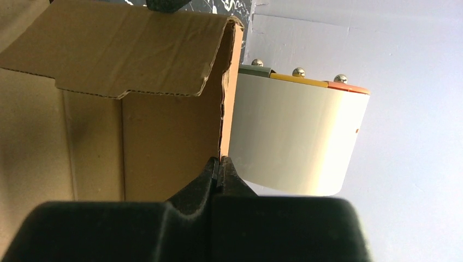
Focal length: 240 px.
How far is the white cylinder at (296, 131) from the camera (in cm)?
35.4
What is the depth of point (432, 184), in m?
0.573
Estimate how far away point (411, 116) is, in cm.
55.4
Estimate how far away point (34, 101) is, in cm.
11.9
